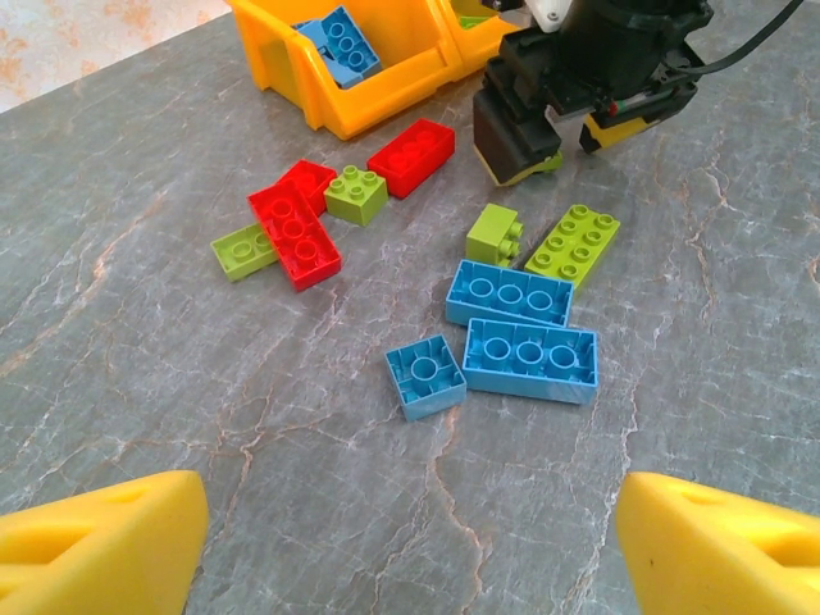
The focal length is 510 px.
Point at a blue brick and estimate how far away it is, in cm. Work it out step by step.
Position in the image: (536, 361)
Edge pixels: (465, 354), (596, 368)
Apparent span = sqrt((596 - 465)^2 + (368 - 354)^2) = 132 px
Real span: about 6.4 cm
Distance from the camera = focal length * real span / apparent span = 510 * 6.4 / 132 = 24.7 cm
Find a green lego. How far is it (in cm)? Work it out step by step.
Position in the image: (356, 192)
Edge pixels: (331, 182), (381, 207)
Apparent span = sqrt((381 - 331)^2 + (207 - 182)^2) = 56 px
Real span: about 3.8 cm
Distance from the camera = focal length * real span / apparent span = 510 * 3.8 / 56 = 34.6 cm
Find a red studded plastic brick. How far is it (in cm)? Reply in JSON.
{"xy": [423, 147], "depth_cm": 36.1}
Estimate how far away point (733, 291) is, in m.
0.290
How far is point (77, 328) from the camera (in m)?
0.309
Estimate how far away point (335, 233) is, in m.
0.342
